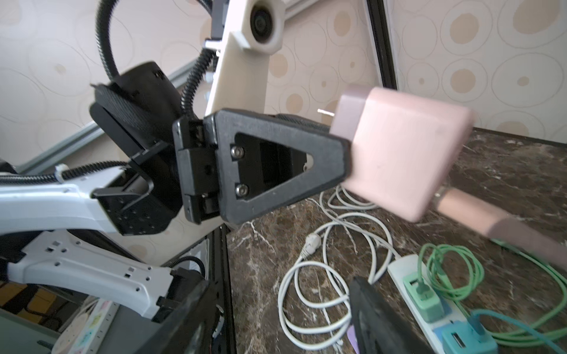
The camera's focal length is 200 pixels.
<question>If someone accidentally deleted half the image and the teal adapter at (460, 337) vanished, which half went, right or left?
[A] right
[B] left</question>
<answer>A</answer>
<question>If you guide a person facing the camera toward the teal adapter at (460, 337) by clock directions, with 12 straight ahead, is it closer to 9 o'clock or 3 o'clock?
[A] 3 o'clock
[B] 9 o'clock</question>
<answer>B</answer>
